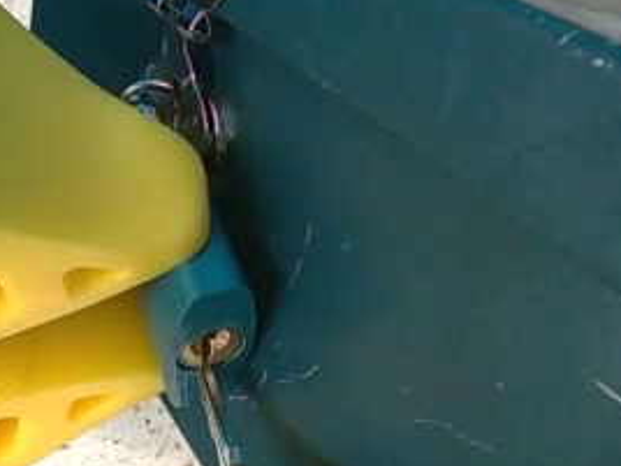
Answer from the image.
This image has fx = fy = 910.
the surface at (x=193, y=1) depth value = 11 cm
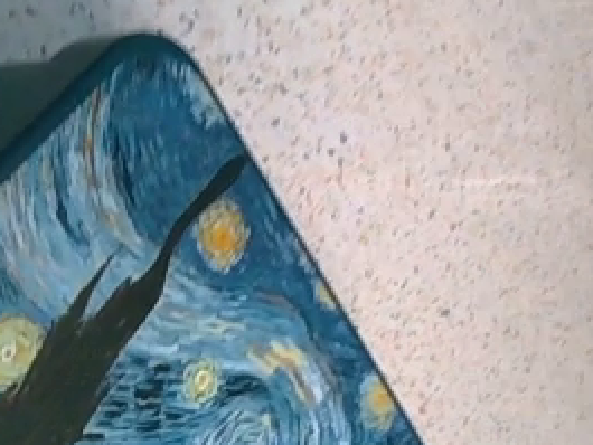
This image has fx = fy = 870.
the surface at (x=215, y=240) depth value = 16 cm
